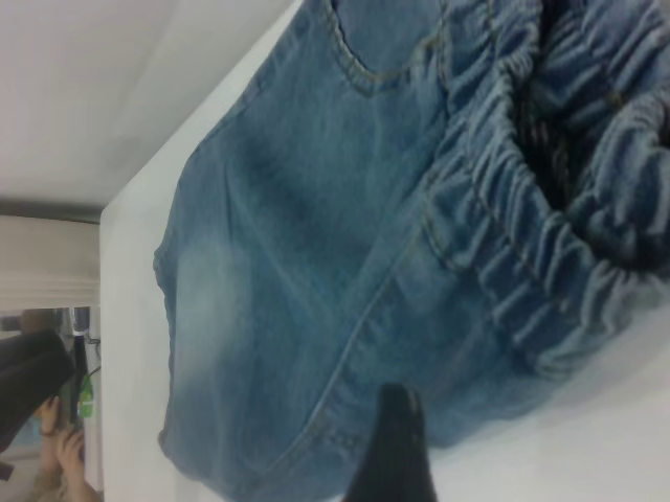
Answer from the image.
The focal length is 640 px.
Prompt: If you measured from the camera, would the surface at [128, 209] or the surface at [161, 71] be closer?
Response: the surface at [161, 71]

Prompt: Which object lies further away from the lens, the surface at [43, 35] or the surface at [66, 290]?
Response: the surface at [66, 290]

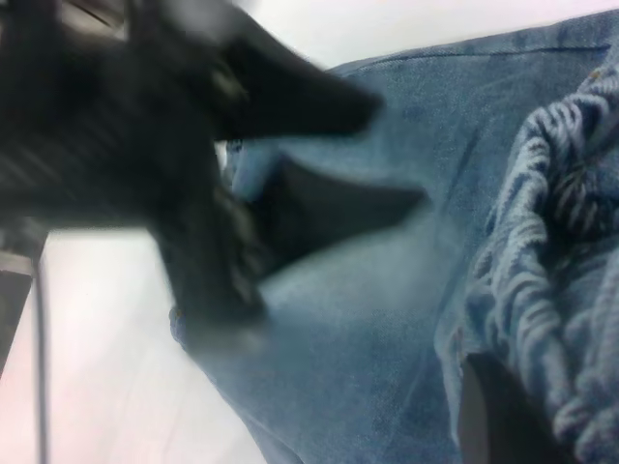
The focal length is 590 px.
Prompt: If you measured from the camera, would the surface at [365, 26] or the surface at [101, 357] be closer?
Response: the surface at [365, 26]

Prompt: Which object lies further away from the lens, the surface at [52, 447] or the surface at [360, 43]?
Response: the surface at [52, 447]

